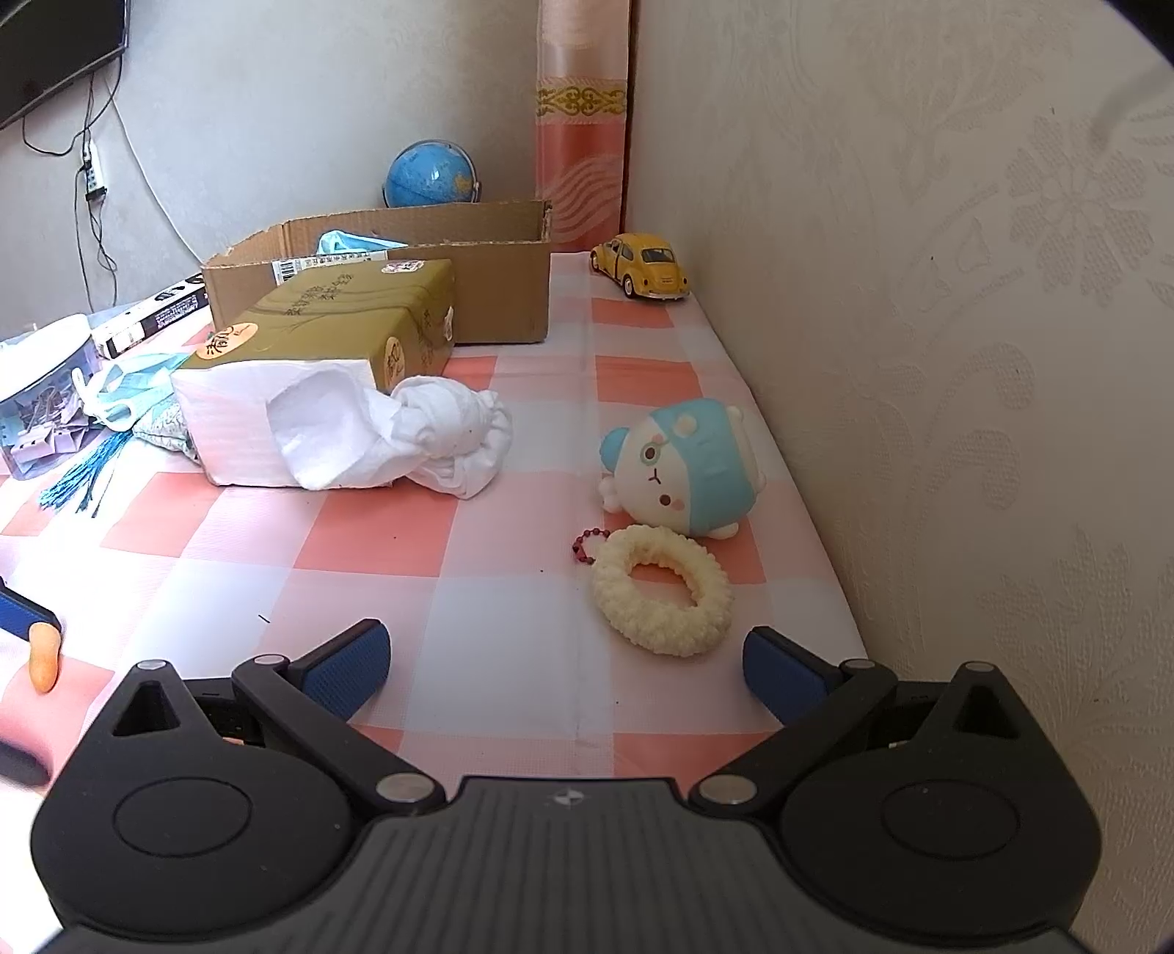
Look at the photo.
**Question:** Going by the photo, to move the cardboard box near (483, 253) to where the blue face mask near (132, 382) is, would you go right or left?
**Answer:** left

**Question:** The cream fuzzy hair scrunchie stays where it is. Does the blue face mask need to be moved left or right to reach it?
**Answer:** right

**Question:** To bring the globe to the cream fuzzy hair scrunchie, should the robot move it toward the left or the right side of the image?
**Answer:** right

**Question:** camera-relative depth of the cream fuzzy hair scrunchie versus the cardboard box near (483, 253): farther or closer?
**Answer:** closer

**Question:** Thinking about the globe, would the cardboard box near (483, 253) need to go farther away from the camera or closer to the camera to end up in the same spot?
**Answer:** farther

**Question:** Looking at the gripper camera image, is the cream fuzzy hair scrunchie narrower than 1 inch? (Y/N)
**Answer:** N

